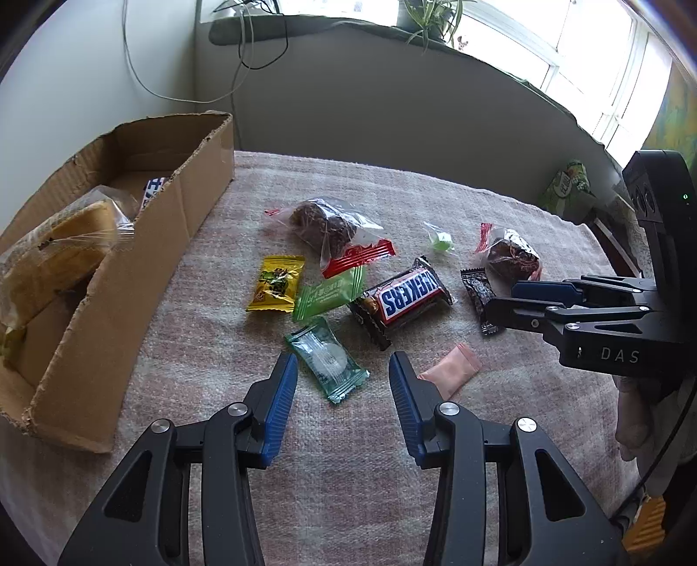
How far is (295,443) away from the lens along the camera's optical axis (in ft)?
0.36

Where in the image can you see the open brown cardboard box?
(130, 278)

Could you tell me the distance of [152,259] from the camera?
117 millimetres

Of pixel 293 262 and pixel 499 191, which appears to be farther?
pixel 499 191

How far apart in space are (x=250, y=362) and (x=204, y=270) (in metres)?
0.07

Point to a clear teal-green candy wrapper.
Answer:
[327, 358]

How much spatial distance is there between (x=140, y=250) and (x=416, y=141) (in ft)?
2.23

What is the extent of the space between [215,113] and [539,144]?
859 mm

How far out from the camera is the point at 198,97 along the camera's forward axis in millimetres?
459

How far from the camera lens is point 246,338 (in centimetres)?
13.8

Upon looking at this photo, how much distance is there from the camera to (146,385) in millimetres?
107

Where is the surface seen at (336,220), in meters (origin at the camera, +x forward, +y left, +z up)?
(0.163, 0.005, 0.043)

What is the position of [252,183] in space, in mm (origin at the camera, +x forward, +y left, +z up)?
(216, 81, 95)

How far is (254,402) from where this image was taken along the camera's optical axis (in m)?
0.08

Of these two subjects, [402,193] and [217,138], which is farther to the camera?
[402,193]

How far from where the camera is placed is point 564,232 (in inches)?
11.91

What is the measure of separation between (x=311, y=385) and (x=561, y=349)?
0.401 ft

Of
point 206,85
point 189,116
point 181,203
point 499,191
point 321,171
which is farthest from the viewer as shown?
point 499,191

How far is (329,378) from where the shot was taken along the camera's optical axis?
13.0cm
